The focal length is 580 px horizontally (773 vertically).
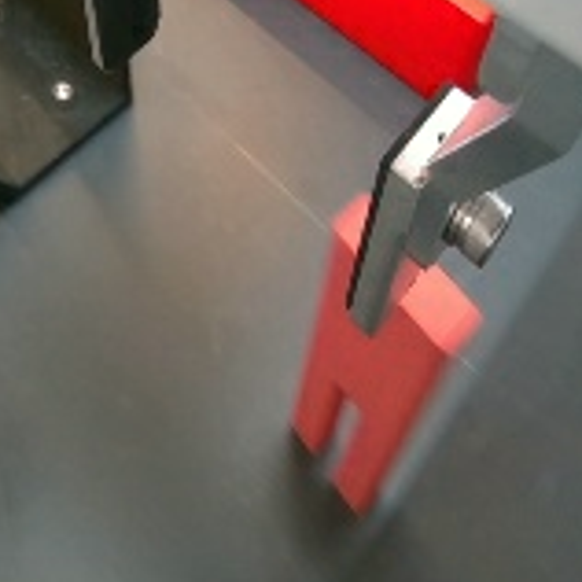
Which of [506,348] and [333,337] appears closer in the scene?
[333,337]

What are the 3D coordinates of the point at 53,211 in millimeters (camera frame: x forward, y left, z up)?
(279, 121, 30)

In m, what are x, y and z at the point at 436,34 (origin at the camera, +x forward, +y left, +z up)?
(0.323, -0.078, 0.105)

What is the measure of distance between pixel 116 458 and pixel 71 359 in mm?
42

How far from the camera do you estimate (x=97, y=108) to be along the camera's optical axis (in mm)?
304

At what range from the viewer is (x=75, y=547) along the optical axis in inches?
8.48

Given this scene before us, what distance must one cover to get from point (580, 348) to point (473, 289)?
59mm

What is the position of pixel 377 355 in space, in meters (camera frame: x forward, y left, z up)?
(0.179, -0.025, -0.014)

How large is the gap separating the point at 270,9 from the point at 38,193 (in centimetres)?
17.6

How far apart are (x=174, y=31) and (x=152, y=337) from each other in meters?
0.165

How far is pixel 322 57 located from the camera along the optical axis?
353 mm

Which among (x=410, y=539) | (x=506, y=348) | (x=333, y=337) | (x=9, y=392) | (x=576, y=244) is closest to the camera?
(x=333, y=337)

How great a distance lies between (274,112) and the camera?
328 mm

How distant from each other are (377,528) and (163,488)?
0.280 feet

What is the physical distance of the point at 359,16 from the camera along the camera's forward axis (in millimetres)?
350

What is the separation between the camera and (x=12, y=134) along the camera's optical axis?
0.950 ft

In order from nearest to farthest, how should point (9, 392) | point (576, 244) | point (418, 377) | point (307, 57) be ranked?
1. point (418, 377)
2. point (9, 392)
3. point (576, 244)
4. point (307, 57)

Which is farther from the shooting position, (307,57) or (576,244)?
(307,57)

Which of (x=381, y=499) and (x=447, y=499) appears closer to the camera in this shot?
(x=447, y=499)

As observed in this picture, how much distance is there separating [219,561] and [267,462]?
3.6cm

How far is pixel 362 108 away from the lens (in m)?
0.338

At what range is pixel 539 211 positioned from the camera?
32.0 centimetres

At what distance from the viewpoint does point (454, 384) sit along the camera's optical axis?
0.884 ft
